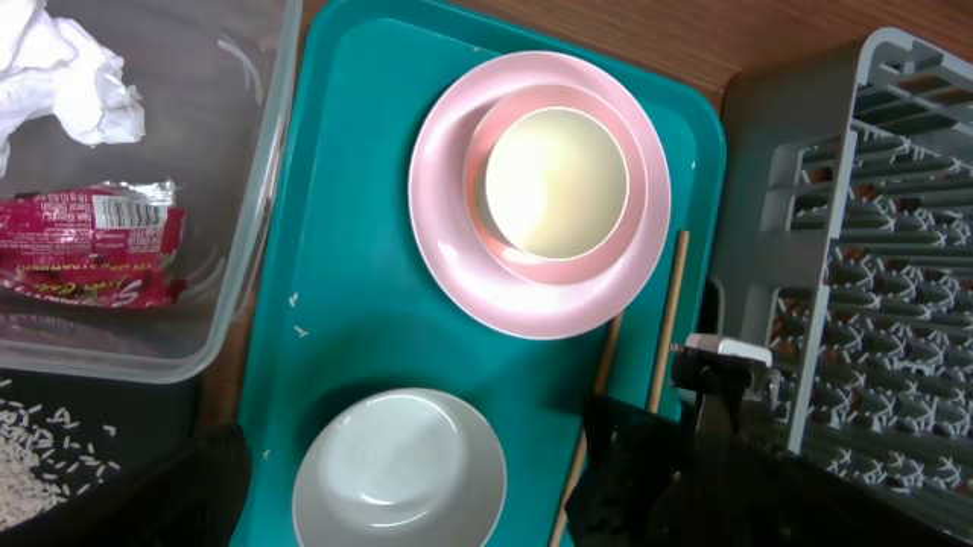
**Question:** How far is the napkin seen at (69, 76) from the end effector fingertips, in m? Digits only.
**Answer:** 0.271

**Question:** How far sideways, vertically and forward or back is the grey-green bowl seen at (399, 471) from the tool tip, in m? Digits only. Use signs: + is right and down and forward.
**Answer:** (-0.058, 0.182, 0.159)

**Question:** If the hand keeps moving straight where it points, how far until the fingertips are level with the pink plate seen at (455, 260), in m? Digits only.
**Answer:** 0.219

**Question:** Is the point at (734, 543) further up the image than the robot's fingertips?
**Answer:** no

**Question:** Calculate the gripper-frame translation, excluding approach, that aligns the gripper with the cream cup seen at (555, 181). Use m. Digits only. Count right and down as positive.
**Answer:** (0.036, -0.002)

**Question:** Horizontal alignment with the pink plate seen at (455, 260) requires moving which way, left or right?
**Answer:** left

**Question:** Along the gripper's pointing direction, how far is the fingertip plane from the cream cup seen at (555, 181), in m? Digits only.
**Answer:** 0.186

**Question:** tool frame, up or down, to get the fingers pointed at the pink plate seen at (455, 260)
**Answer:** down

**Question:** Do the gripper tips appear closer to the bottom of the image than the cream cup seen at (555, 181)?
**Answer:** yes

